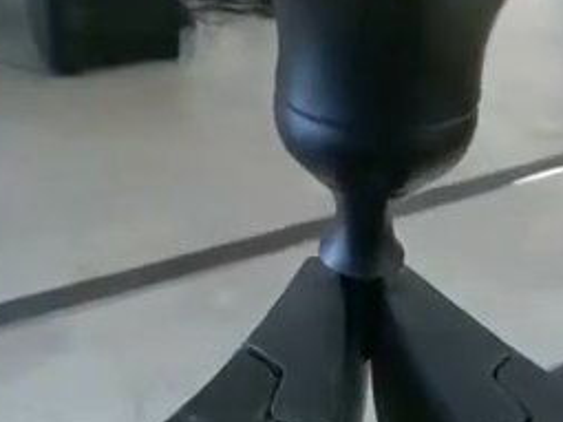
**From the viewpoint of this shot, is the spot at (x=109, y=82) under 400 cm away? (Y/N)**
Y

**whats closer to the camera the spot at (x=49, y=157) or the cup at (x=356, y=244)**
the cup at (x=356, y=244)

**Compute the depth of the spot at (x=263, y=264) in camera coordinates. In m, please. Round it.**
1.80 m

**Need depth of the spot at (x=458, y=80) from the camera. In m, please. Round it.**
0.08 m

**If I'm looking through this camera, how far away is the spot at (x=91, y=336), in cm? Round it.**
159 cm

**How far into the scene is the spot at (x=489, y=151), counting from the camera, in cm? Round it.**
228 cm

